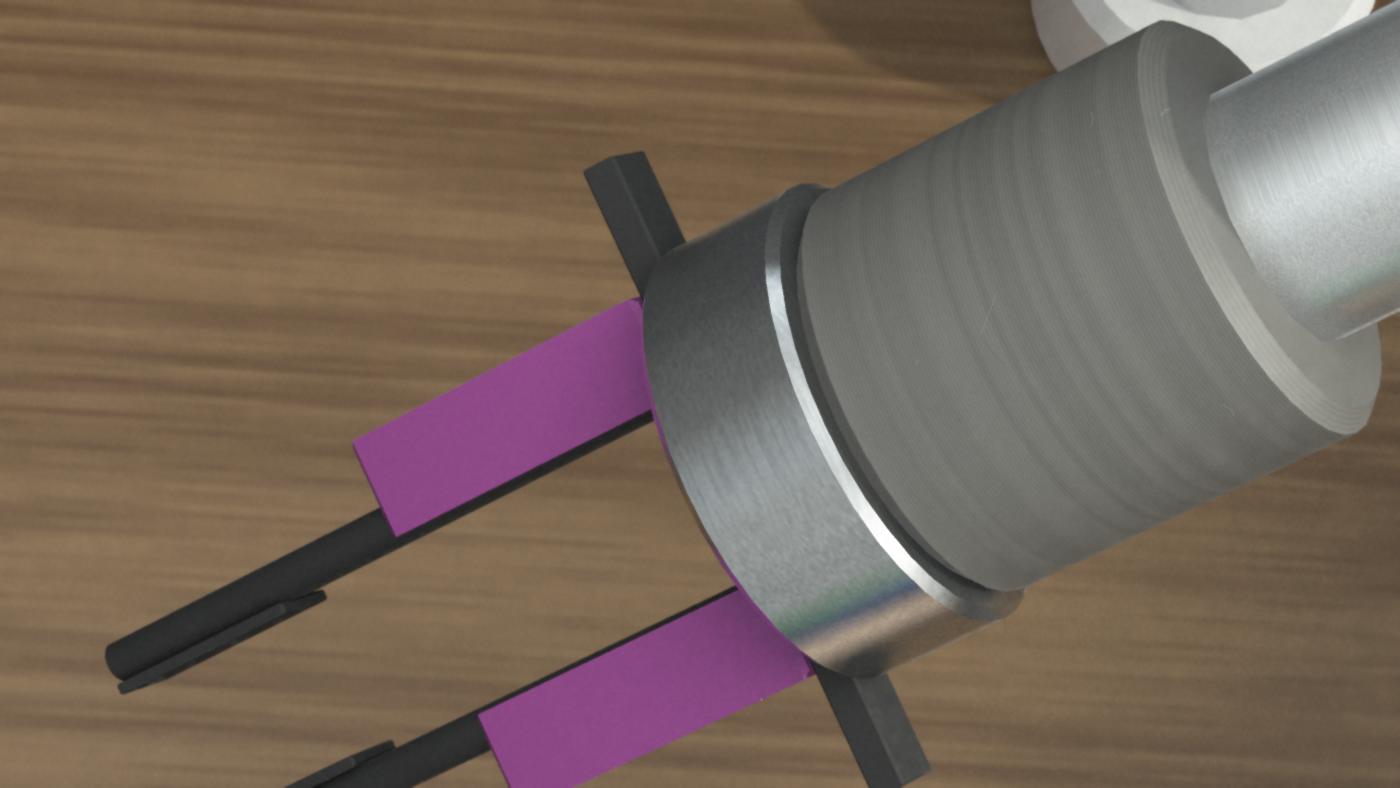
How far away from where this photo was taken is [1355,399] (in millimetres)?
696

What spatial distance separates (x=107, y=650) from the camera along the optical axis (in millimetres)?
782

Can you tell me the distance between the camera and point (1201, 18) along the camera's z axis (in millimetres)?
974

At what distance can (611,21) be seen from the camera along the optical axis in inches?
39.33

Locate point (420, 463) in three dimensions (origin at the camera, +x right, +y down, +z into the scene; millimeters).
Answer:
(-44, 11, 753)

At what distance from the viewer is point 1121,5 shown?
973 millimetres

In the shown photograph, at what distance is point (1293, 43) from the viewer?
97.4cm

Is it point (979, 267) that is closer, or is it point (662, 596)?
point (979, 267)

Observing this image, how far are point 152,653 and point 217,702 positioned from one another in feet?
0.513

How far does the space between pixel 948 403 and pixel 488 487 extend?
0.092 metres

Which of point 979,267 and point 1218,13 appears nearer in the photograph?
point 979,267

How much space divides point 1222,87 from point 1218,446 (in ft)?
0.183

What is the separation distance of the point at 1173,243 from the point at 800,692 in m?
0.289

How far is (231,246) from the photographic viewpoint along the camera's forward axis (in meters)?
0.971

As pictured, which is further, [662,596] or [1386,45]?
[662,596]

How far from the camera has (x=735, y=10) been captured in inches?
39.49

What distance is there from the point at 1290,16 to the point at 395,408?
0.655 ft

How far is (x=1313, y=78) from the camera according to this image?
0.682 meters

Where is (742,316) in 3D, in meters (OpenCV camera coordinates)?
(0.006, -0.011, 0.703)

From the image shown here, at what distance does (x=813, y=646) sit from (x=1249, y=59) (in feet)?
0.967

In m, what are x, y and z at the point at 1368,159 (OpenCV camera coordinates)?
(0.094, -0.033, 0.673)
